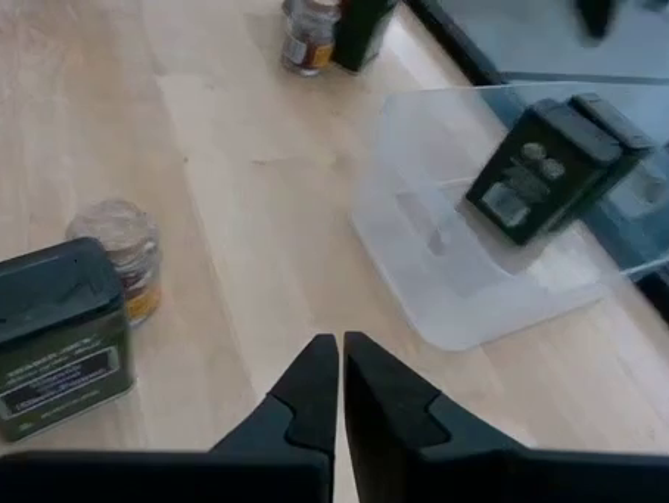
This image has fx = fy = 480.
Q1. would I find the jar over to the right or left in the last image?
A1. left

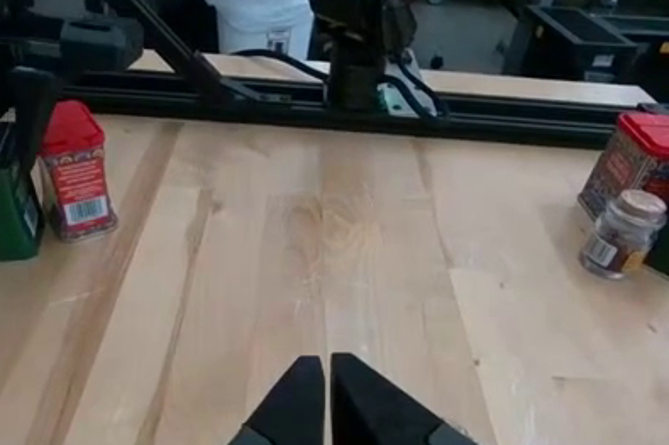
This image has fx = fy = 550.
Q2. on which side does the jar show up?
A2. right

